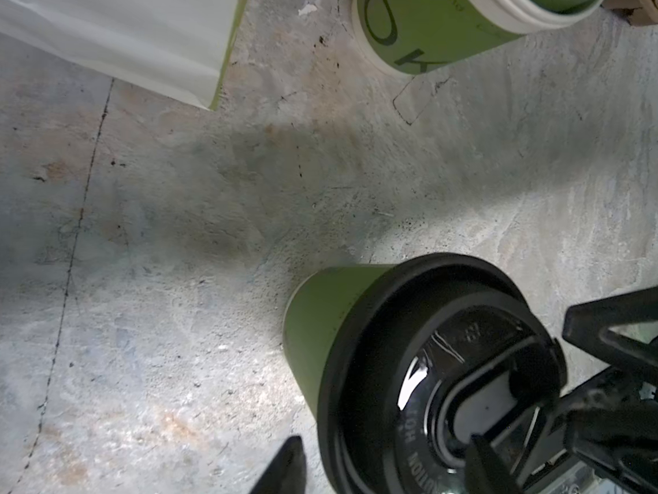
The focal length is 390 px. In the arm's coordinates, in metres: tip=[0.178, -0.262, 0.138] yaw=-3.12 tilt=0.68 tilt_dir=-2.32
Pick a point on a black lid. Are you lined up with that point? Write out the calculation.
Black lid: at (439, 392)
Where the gripper would land, going straight down: (363, 427)
Gap right in the image ~ 0.021 m
Gap up in the image ~ 0.007 m
Image right, in the arm's axes = (cos(yaw), sin(yaw)) = (cos(-3.12), sin(-3.12)) = (-1.000, -0.022)
Image up, in the arm's axes = (-sin(yaw), cos(yaw)) = (0.022, -1.000)
Move = gap right * image right + gap up * image up = 0.021 * (-1.000, -0.022) + 0.007 * (0.022, -1.000) = (-0.021, -0.007) m
New position = tip + move = (0.178, -0.262) + (-0.021, -0.007) = (0.157, -0.269) m
Distance to move = sqrt((-0.021)**2 + (-0.007)**2) = 0.022 m
Lined up (within 0.02 m)? 0.022 >= 0.02, so no
